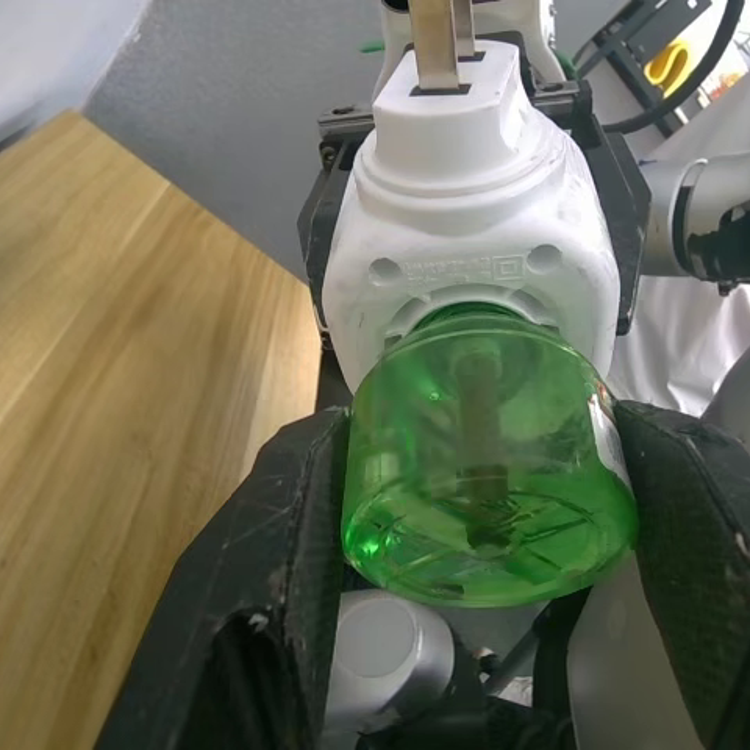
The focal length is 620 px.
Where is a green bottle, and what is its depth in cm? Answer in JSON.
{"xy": [488, 496], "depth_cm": 8.0}
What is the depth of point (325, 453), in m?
0.083
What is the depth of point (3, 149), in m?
0.475
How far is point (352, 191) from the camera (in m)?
0.107
